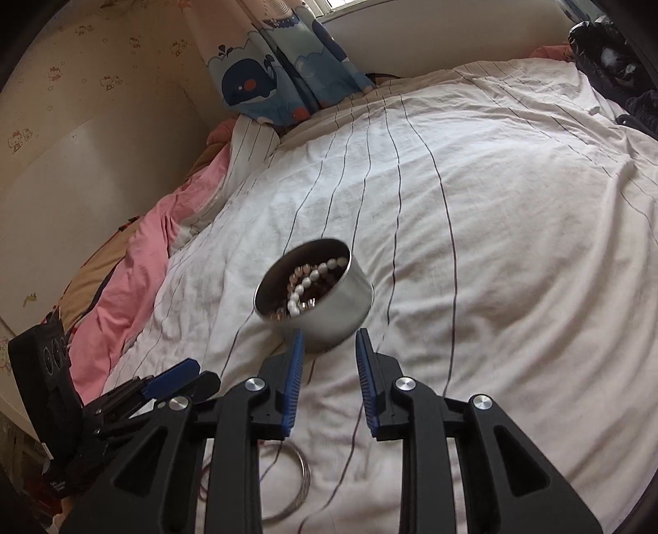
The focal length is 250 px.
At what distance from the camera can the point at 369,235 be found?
0.888 feet

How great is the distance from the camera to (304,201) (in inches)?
16.28

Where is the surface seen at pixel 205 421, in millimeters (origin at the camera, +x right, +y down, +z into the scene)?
(-39, 45, 62)

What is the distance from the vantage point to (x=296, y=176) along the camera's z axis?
0.549 meters

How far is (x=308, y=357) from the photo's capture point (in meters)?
0.203

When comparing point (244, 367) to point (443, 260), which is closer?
point (443, 260)

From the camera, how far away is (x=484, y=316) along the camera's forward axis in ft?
0.482

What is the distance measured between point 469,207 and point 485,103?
18.10 inches

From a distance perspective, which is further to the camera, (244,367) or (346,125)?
(346,125)

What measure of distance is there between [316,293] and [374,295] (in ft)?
0.174

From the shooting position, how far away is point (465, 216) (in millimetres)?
210

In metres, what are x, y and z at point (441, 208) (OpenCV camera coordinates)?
(0.114, -0.069, 0.235)

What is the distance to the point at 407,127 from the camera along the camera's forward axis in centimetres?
48.3

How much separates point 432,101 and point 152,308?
2.700 feet

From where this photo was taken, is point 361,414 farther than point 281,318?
No

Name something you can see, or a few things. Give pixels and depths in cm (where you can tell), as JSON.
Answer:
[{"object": "thin silver wire hoop", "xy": [294, 489]}, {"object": "white beads", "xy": [309, 284], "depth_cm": 23.4}, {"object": "tin", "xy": [329, 304], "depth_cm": 18.4}]

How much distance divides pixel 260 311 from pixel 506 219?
232 mm

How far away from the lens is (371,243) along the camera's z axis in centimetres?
26.0
